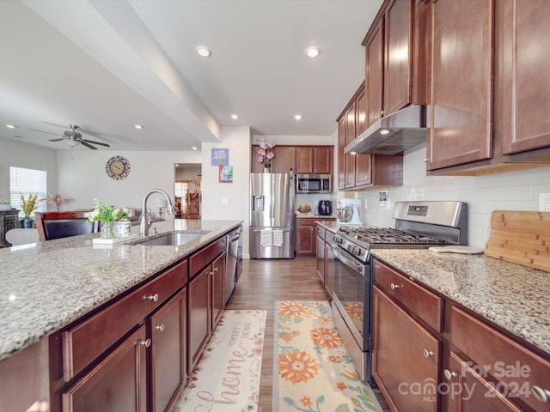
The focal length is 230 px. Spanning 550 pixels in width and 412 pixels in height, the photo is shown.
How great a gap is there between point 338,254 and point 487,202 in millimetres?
1019

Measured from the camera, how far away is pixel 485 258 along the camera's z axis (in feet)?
3.64

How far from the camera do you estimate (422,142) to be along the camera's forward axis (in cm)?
183

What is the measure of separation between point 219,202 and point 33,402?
399 cm

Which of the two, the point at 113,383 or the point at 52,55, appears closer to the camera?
the point at 113,383

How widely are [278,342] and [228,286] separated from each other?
2.54 feet

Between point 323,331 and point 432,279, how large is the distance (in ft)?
4.72

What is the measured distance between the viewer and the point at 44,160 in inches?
242

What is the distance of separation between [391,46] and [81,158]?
807cm

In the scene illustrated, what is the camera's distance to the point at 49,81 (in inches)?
109

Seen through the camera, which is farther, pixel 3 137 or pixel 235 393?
pixel 3 137

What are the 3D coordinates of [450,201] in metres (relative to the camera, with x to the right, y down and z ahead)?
(1.19, -0.03, 1.53)

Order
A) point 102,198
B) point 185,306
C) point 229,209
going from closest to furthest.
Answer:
point 185,306, point 229,209, point 102,198

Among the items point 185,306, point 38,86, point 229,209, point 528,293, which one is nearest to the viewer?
point 528,293

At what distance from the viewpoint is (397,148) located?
6.66 ft

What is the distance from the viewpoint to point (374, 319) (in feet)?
4.30

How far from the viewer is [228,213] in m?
4.43

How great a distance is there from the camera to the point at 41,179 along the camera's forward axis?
611 centimetres

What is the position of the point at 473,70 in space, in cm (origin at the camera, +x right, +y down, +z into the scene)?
(88, -60, 100)

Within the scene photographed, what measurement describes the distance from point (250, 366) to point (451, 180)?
1.90m

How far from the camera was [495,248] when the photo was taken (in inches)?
44.4

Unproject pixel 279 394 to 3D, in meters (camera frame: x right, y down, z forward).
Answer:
(0.03, 1.13, 1.36)

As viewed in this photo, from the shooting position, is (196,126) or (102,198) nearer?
(196,126)
